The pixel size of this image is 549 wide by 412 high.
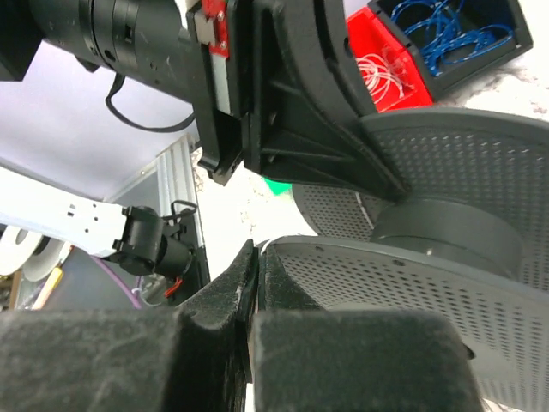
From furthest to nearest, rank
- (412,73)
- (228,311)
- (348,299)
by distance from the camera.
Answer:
(412,73)
(348,299)
(228,311)

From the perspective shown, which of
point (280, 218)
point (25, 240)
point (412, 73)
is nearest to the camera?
point (412, 73)

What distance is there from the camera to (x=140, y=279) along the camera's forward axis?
0.615 metres

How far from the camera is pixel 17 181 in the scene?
14.55 inches

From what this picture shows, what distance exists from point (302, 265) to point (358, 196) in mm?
70

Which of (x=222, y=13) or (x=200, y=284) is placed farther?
(x=200, y=284)

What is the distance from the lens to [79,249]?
0.774 metres

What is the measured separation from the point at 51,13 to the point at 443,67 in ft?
1.525

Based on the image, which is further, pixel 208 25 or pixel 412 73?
pixel 412 73

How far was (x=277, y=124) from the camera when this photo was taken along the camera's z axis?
0.528 feet

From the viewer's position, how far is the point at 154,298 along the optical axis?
577mm

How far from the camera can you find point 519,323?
0.109 m

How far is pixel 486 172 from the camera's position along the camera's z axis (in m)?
0.145

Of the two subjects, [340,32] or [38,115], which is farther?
[38,115]

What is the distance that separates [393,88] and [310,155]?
0.393 meters

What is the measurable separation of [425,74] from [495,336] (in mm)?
369

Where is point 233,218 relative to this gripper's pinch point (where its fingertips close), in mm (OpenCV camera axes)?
(-66, -3, 411)

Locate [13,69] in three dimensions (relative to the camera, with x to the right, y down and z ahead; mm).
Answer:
(-128, -68, 161)

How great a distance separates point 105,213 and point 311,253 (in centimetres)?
38.1

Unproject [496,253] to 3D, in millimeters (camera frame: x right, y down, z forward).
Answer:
(107, 22, 163)

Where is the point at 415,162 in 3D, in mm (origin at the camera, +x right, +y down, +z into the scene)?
(66, -22, 159)

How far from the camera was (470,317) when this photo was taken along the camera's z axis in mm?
120

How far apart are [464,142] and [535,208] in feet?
0.163

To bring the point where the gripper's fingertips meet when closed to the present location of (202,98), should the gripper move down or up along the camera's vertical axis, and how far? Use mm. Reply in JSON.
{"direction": "up", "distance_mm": 63}

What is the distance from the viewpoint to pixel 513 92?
1.319 feet

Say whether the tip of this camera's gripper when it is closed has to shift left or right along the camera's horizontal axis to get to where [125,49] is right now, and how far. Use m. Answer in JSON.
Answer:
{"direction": "left", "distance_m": 0.060}

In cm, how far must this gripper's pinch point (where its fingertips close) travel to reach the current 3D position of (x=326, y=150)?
5.7
